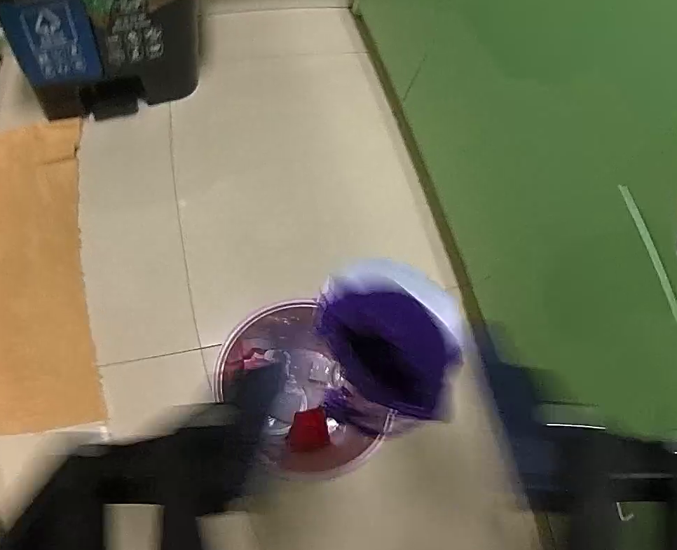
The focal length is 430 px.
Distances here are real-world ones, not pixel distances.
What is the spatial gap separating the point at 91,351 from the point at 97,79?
0.48 meters

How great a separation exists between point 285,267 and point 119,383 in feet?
1.13

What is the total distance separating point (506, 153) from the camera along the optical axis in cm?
54.8

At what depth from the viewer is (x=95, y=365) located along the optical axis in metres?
0.61

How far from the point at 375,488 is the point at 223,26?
3.327 feet

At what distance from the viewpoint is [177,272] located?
690 millimetres

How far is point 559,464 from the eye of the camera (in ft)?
0.21

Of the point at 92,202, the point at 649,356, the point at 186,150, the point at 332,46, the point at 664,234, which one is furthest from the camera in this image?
the point at 332,46

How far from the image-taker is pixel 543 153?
47.6 cm

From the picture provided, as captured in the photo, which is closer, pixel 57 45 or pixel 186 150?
pixel 57 45

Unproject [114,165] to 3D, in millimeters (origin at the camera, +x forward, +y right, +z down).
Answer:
(724, -433, -196)

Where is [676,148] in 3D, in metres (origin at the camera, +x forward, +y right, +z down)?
(0.292, 0.308, -0.109)

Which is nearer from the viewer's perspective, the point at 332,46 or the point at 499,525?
the point at 499,525

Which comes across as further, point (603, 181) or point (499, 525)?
point (499, 525)

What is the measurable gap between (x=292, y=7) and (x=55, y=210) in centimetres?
74.1

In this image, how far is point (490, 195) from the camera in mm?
611

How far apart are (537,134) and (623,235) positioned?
0.579ft

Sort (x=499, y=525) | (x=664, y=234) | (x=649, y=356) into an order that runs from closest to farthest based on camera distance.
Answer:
1. (x=664, y=234)
2. (x=649, y=356)
3. (x=499, y=525)

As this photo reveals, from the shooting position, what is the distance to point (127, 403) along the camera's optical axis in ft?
1.99

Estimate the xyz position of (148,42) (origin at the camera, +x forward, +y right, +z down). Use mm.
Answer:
(619, -344, -390)

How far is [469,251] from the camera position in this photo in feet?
2.32

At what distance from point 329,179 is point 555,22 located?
19.73 inches

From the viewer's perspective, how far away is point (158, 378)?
2.066ft
